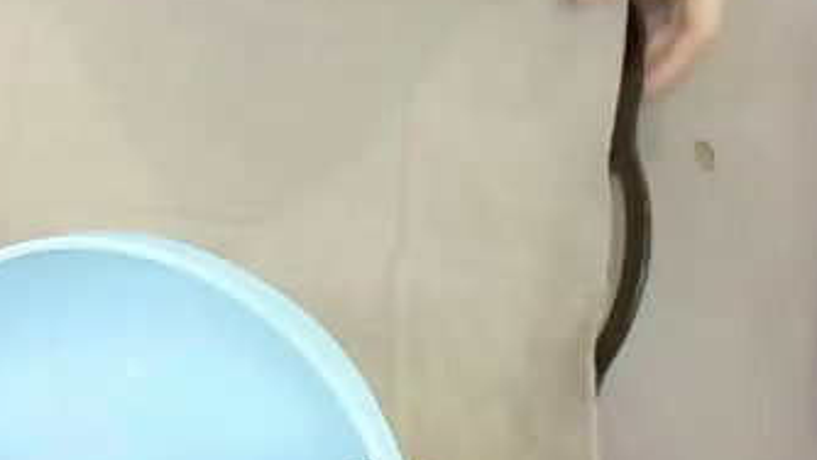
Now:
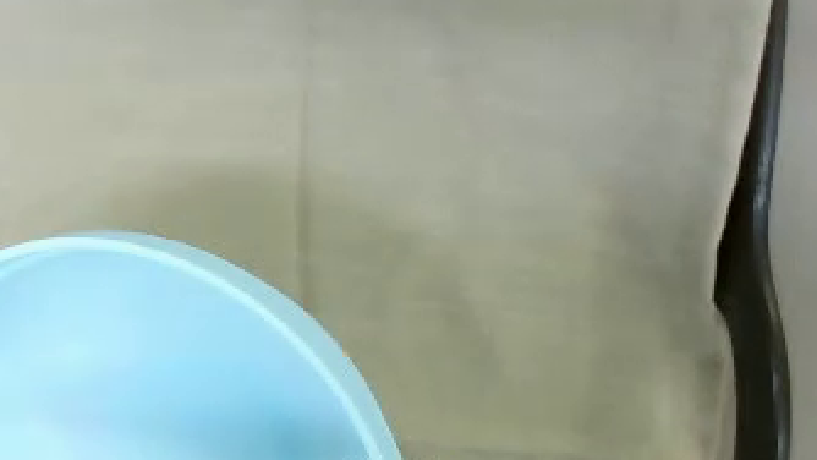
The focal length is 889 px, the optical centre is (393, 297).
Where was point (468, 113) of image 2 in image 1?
[498, 87]
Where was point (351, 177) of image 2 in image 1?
[438, 114]
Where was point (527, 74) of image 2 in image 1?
[527, 71]
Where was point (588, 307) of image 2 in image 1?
[552, 178]
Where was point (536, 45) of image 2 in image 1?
[532, 58]
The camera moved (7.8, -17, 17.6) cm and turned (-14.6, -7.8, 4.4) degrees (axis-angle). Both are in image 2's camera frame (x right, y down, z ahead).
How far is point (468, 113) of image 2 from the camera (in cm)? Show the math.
In image 1: (498, 87)
Lens distortion: small
Without the rotation = (498, 87) rotated by (14.6, 7.8, -4.4) degrees = (614, -197)
Parallax in y = -197 − 113 = -310 px
Pixels from centre = -197 − 297 = -494 px
Depth = (focal length × move down − pixels from centre × move ahead) ÷ parallax = (889 × (-17) − (-494) × 17.6) ÷ (-310) = (-15113 − (-8694.4)) ÷ (-310) = -6418.6 ÷ (-310) = 20.7 cm
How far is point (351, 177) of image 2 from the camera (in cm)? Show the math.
In image 1: (438, 114)
Lens distortion: small
Without the rotation = (438, 114) rotated by (14.6, 7.8, -4.4) degrees = (546, -155)
Parallax in y = -155 − 177 = -332 px
Pixels from centre = -155 − 297 = -452 px
Depth = (focal length × move down − pixels from centre × move ahead) ÷ parallax = (889 × (-17) − (-452) × 17.6) ÷ (-332) = (-15113 − (-7955.2)) ÷ (-332) = -7157.8 ÷ (-332) = 21.6 cm
